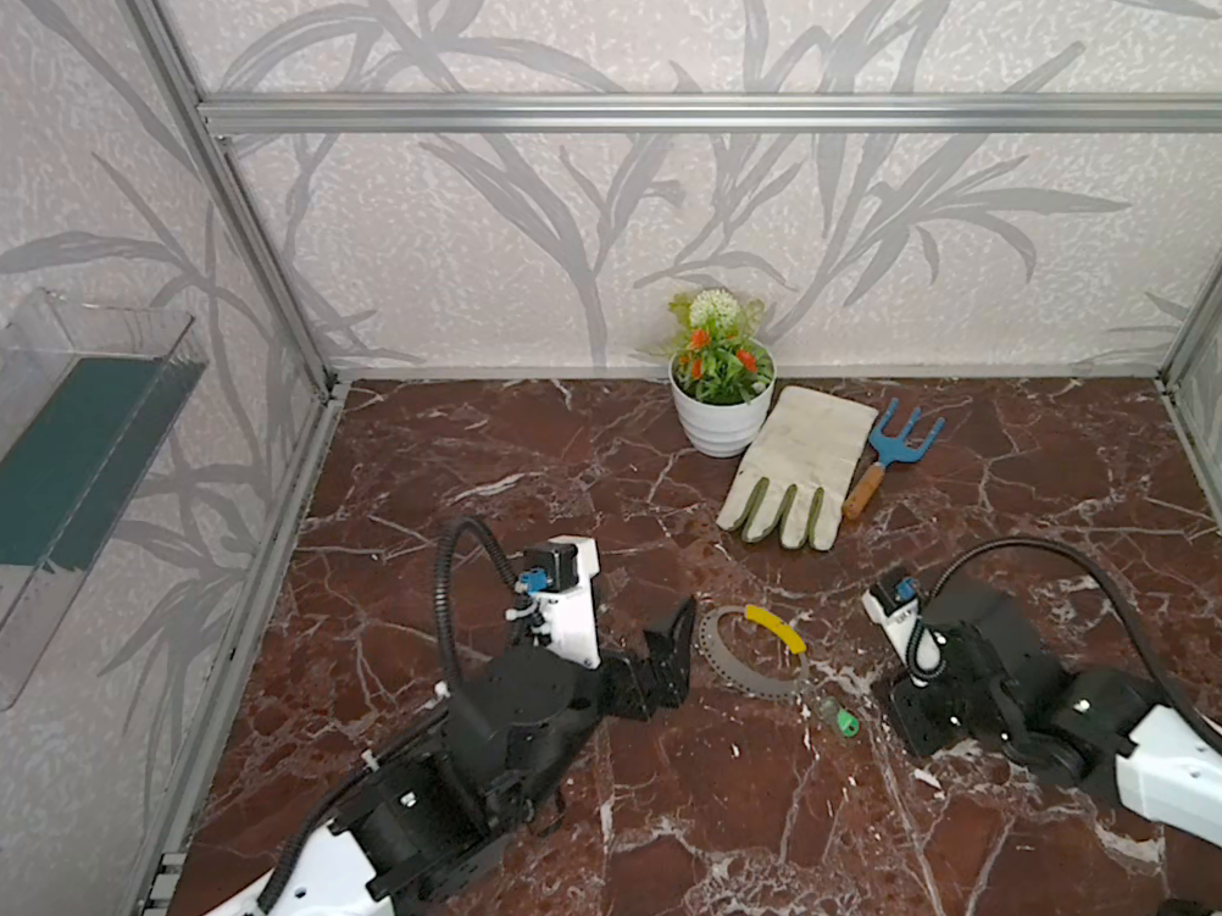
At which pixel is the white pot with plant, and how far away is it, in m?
(723, 375), 1.034 m
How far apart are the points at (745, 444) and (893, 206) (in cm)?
34.2
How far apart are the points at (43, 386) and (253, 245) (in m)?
0.35
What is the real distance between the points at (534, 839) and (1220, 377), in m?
1.03
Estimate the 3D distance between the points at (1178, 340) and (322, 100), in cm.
112.1
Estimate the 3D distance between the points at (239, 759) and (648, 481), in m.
0.53
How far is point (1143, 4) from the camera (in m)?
0.91
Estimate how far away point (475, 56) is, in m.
0.94
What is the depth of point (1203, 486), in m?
1.16
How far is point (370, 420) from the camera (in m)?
1.20
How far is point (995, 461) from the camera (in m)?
1.15
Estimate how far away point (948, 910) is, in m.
0.81
